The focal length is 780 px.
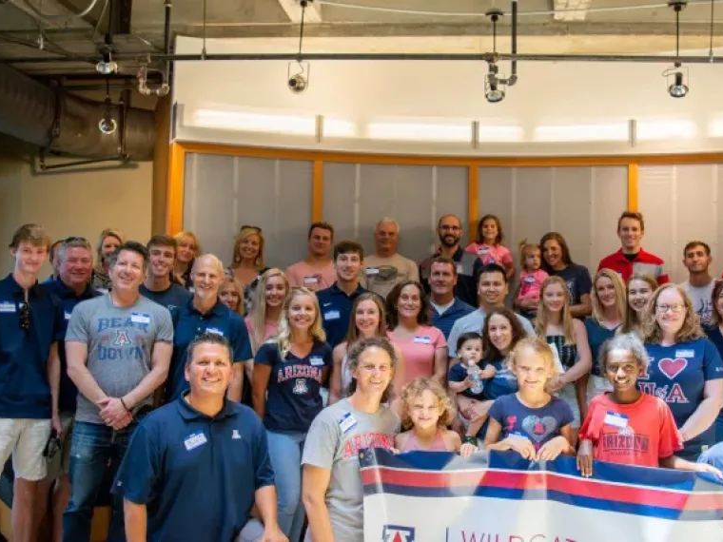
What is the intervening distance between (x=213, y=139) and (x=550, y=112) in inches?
126

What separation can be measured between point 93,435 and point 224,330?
0.83 m

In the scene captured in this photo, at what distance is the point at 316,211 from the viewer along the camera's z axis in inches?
298

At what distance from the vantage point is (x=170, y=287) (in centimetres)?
475

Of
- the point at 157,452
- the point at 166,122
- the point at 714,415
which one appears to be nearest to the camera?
the point at 157,452

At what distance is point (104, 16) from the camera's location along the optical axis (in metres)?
7.58

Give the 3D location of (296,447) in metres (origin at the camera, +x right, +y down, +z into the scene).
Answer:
(-0.33, 0.91, 4.10)

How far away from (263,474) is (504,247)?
4.15m

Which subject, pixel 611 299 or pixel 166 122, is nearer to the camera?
pixel 611 299

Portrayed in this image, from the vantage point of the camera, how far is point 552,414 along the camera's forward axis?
3.42 meters

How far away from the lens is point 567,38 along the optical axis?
757 centimetres

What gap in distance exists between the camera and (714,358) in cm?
376

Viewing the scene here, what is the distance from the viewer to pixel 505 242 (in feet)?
24.6

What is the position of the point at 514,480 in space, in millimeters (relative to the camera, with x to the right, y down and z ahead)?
(633, 870, 3212)

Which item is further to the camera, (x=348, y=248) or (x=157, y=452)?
(x=348, y=248)

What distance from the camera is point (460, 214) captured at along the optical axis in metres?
7.57

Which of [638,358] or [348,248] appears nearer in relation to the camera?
[638,358]

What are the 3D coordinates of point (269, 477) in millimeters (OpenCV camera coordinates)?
(-360, 819, 3152)

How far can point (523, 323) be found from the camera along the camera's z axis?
4.36 meters

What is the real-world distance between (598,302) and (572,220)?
111 inches

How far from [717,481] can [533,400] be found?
84 cm

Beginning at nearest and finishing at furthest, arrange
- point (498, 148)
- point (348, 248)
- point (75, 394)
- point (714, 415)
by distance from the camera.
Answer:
1. point (714, 415)
2. point (75, 394)
3. point (348, 248)
4. point (498, 148)

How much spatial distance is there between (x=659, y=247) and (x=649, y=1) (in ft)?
7.63
